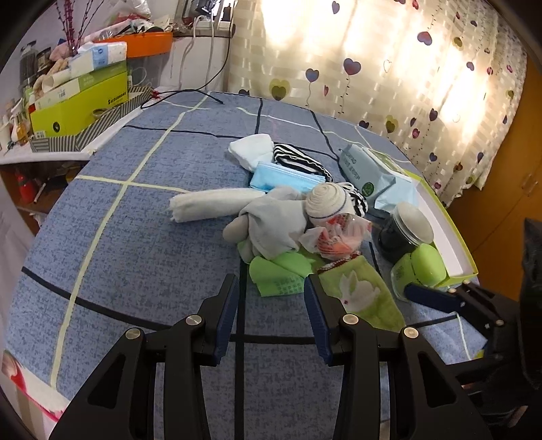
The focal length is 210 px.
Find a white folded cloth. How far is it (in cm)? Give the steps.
Pixel: (252, 149)
Edges: (236, 159), (273, 145)
Size in the image = √((273 - 236)² + (159 - 145)²) = 40 px
Real size ≈ 5.4 cm
Depth = focal length · real size / size in the image = 210 · 5.4 / 40 = 28.4 cm
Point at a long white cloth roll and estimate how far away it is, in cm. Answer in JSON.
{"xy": [210, 204], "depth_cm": 19.7}
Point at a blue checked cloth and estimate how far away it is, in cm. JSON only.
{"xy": [142, 237], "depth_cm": 18.3}
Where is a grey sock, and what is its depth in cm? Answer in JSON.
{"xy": [271, 223], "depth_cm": 17.3}
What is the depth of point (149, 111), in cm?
36.2
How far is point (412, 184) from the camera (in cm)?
27.1
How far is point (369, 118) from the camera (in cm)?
65.0
